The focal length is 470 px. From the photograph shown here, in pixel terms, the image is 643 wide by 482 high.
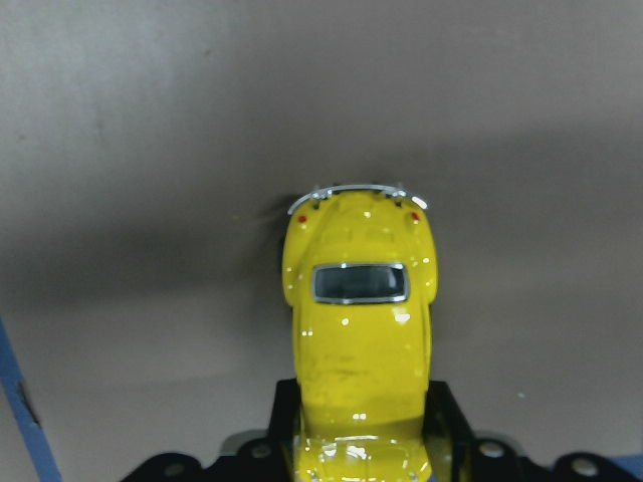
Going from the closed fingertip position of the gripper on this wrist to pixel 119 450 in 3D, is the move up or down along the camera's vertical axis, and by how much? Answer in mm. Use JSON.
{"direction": "down", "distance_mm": 26}

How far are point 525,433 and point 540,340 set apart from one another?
0.04 metres

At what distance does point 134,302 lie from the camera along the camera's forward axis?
16.7cm

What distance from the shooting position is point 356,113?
5.66 inches

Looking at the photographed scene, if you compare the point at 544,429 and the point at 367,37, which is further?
the point at 544,429

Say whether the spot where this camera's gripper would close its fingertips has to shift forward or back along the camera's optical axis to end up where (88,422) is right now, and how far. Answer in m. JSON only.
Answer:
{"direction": "forward", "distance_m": 0.024}

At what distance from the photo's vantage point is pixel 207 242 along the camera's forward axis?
15.9cm

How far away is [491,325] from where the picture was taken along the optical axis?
0.525 ft

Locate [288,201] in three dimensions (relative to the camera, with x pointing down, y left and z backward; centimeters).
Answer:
(-1.4, 1.2, -15.3)

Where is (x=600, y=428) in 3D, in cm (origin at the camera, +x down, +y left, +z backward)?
(6.7, -10.0, -16.8)

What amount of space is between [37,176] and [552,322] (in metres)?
0.18

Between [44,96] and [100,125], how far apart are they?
2.0 centimetres

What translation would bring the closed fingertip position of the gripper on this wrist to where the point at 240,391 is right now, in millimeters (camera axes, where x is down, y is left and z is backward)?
(-2, 44, -14)

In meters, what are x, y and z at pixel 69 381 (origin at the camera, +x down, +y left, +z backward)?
(0.053, 0.098, -0.179)

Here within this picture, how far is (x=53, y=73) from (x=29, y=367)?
0.11 m

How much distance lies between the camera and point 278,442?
113 mm

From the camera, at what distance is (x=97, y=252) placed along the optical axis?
16.3cm

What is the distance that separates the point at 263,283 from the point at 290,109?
0.06 m

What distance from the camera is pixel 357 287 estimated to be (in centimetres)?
12.8

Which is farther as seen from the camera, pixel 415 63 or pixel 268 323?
pixel 268 323

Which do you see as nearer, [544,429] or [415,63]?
[415,63]

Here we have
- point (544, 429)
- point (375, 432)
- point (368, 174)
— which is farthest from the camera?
point (544, 429)

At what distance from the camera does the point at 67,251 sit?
0.16m

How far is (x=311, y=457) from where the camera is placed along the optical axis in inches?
4.66

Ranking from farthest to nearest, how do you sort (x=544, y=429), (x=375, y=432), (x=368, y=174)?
(x=544, y=429), (x=368, y=174), (x=375, y=432)

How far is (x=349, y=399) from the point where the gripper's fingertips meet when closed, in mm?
34

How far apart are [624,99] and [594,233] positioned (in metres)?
0.04
